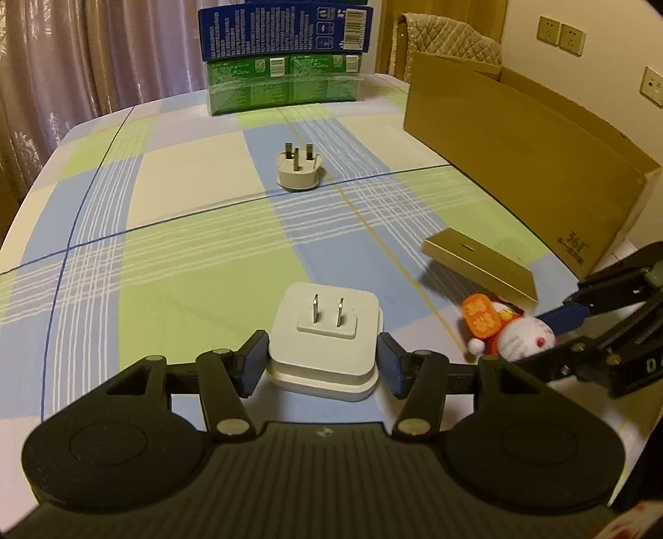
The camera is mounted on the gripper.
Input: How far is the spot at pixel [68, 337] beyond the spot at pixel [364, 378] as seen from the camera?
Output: 1.1 inches.
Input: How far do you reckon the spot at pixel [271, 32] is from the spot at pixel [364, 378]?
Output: 18.8 inches.
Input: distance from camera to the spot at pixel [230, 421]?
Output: 2.4 inches.
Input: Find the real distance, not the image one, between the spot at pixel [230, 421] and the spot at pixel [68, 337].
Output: 8.1 inches.
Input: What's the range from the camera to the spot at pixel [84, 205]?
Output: 10.9 inches.
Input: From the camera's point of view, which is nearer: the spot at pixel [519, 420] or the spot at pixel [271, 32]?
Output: The spot at pixel [519, 420].
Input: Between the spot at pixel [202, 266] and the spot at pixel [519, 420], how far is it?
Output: 8.9 inches.
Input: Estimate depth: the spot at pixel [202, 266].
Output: 9.0 inches.
